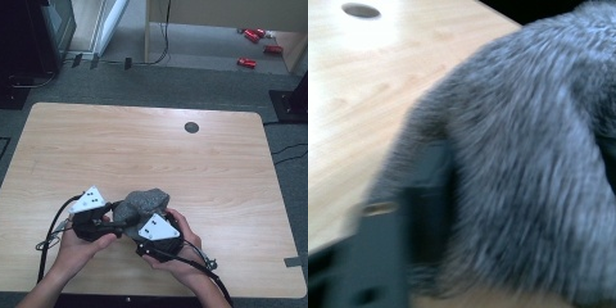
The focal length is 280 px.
Can you tell how far the cloth seen at 549,159 is from the camera? Tell me briefly.
Roughly 3 inches.
Can you tell how far the spot at pixel 400,232 is from the camera? Tell me briefly.
Roughly 3 inches.
Can you tell how far the spot at pixel 592,229 is from the camera? Tell me briefly.
Roughly 3 inches.
Can you tell how far the spot at pixel 448,168 is from the camera? Tell me briefly.
Roughly 3 inches.
Can you tell how far the spot at pixel 592,69 is from the camera? Tell me briefly.
Roughly 3 inches.
Can you tell how far the spot at pixel 321,239 is from the camera? Tell me briefly.
Roughly 7 inches.
Depth reading at the spot at pixel 488,22? Answer in a sentence.
I'd estimate 20 inches.
